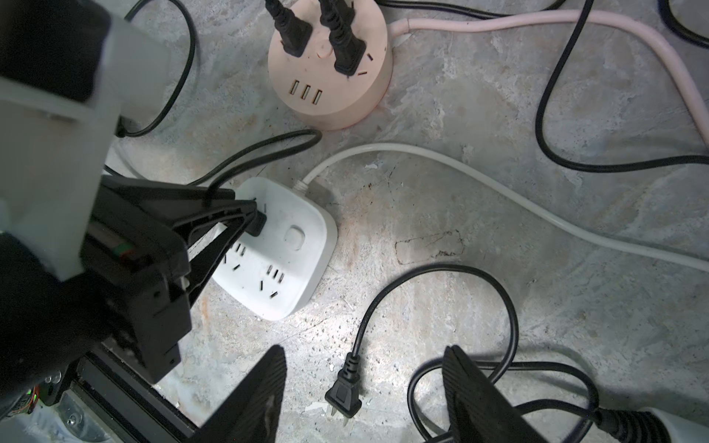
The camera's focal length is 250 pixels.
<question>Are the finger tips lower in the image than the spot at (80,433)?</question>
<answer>No.</answer>
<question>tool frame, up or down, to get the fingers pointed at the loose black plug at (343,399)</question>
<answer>You'd move down.</answer>
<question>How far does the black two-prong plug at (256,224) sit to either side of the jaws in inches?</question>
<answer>Estimate: 3.5 inches to the left.</answer>
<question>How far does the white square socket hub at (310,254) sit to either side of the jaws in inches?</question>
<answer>Estimate: 1.6 inches to the left.</answer>
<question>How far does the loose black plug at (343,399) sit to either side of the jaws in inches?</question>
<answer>Estimate: 0.6 inches to the left.</answer>
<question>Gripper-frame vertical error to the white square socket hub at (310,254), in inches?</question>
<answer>Move the gripper 1.0 inches down.</answer>
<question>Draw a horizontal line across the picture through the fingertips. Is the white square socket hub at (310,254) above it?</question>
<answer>Yes.</answer>
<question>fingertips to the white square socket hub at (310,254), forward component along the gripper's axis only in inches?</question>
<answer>4.1 inches along the approach axis.</answer>
